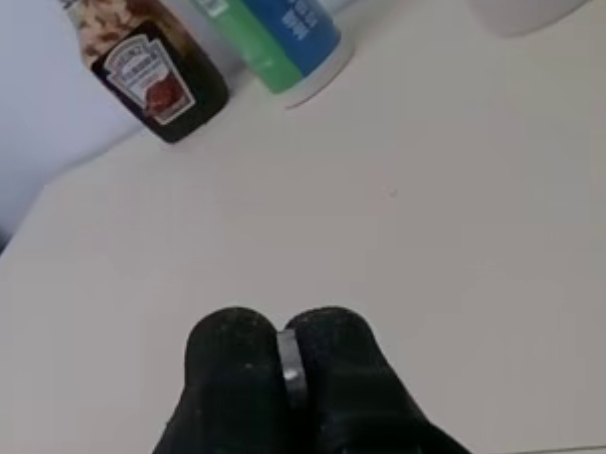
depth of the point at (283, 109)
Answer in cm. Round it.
53 centimeters
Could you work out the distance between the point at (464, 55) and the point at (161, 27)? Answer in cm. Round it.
25 centimeters
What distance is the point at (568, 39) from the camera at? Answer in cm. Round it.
37 centimeters
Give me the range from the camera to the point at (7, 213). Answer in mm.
901 millimeters
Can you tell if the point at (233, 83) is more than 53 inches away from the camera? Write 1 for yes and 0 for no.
0
